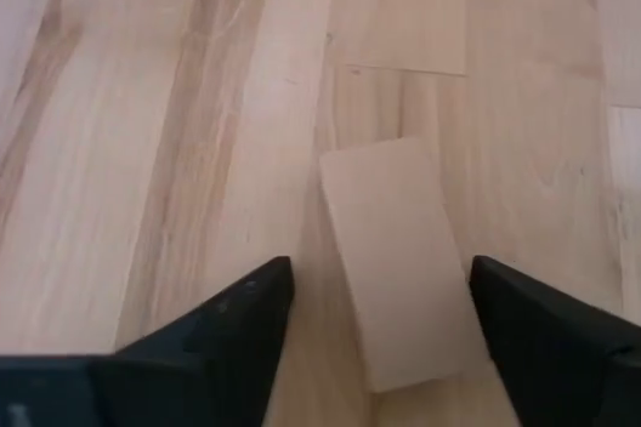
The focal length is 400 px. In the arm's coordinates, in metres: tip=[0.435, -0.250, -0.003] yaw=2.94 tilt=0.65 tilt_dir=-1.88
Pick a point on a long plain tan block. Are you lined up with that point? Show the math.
Long plain tan block: at (418, 324)
Where the gripper would land if lowered straight down: (378, 281)
Error right in the picture ≈ 0.007 m
Error up in the picture ≈ -0.012 m
Picture right, in the arm's axes = (cos(yaw), sin(yaw)) = (cos(2.94), sin(2.94)) = (-0.980, 0.200)
Picture up, in the arm's axes = (-sin(yaw), cos(yaw)) = (-0.200, -0.980)
Move = error right × picture right + error up × picture up = 0.007 × (-0.980, 0.200) + (-0.012) × (-0.200, -0.980) = (-0.004, 0.013) m
New position = tip + move = (0.435, -0.250) + (-0.004, 0.013) = (0.431, -0.237) m
Length of the move = √((-0.004)² + 0.013²) = 0.014 m
Lined up (within 0.02 m)? 0.014 < 0.02, so yes
